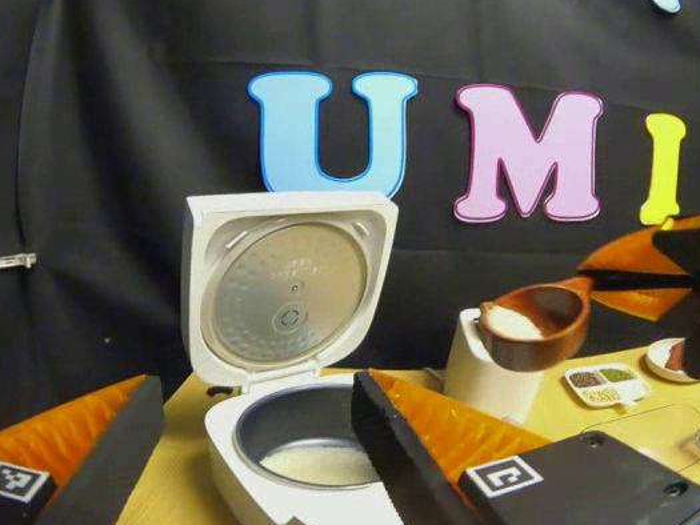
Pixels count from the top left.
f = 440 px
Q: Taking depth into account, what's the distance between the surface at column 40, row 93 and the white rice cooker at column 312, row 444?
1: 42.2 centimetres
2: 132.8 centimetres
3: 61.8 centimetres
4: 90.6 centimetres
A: 4
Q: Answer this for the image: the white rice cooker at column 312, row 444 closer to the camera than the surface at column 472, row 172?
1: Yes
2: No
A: 1
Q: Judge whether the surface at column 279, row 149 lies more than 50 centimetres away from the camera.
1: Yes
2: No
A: 1
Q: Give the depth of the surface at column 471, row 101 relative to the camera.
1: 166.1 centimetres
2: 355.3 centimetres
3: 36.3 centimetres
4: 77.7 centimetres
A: 4
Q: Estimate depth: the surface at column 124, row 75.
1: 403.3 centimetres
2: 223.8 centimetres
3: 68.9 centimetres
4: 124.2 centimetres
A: 3
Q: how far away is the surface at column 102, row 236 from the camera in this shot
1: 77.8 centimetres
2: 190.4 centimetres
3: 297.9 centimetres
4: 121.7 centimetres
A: 1
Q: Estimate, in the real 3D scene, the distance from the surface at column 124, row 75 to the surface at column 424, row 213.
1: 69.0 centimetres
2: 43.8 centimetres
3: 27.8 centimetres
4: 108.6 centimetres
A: 1
